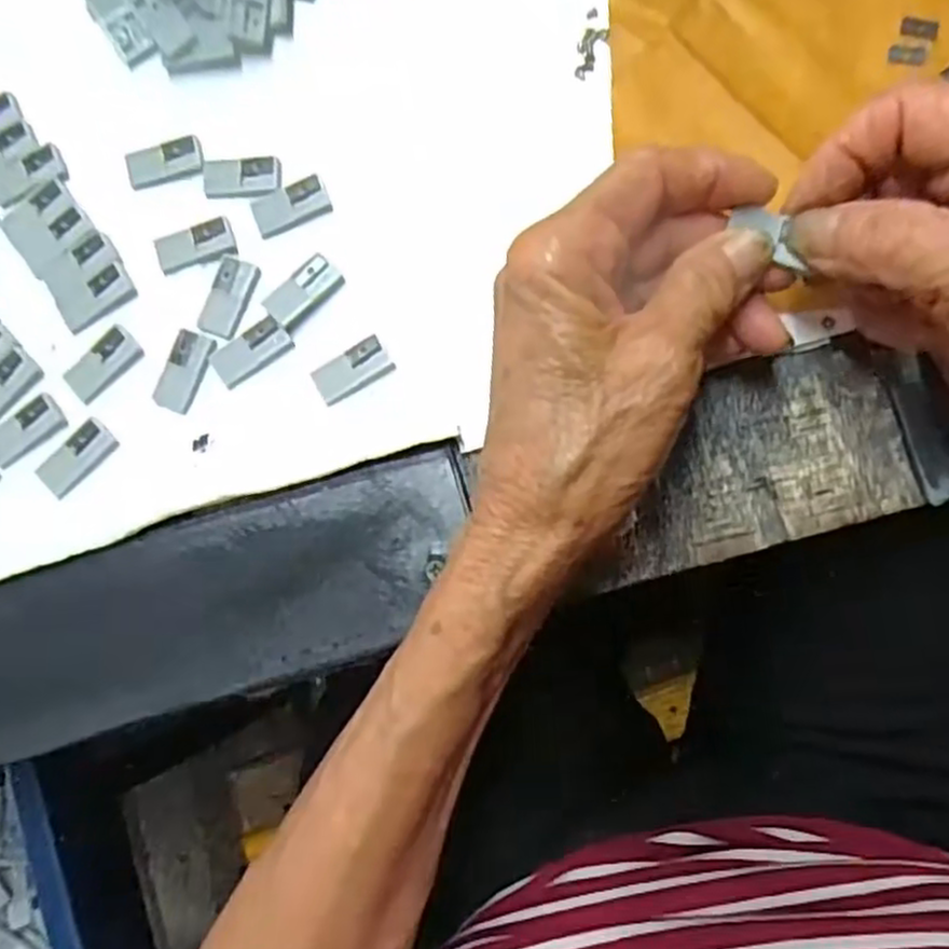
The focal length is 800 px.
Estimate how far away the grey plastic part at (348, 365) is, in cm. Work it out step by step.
Opposite edges: (318, 391), (386, 350)
Real size ≈ 2.7 cm
Apparent size = sqrt((386 - 318)^2 + (391 - 350)^2) = 79 px
Depth = focal length * real size / apparent size = 800 * 2.7 / 79 = 27.3 cm
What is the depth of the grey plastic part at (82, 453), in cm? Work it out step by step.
Opposite edges: (47, 487), (107, 428)
Real size ≈ 2.9 cm
Apparent size = sqrt((107 - 47)^2 + (487 - 428)^2) = 84 px
Depth = focal length * real size / apparent size = 800 * 2.9 / 84 = 27.6 cm
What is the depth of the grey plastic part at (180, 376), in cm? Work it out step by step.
Opposite edges: (200, 334), (168, 410)
Real size ≈ 2.8 cm
Apparent size = sqrt((200 - 168)^2 + (410 - 334)^2) = 82 px
Depth = focal length * real size / apparent size = 800 * 2.8 / 82 = 27.3 cm
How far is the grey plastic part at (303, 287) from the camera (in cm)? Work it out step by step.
Opposite edges: (274, 320), (335, 266)
Real size ≈ 2.8 cm
Apparent size = sqrt((335 - 274)^2 + (320 - 266)^2) = 81 px
Depth = focal length * real size / apparent size = 800 * 2.8 / 81 = 27.7 cm
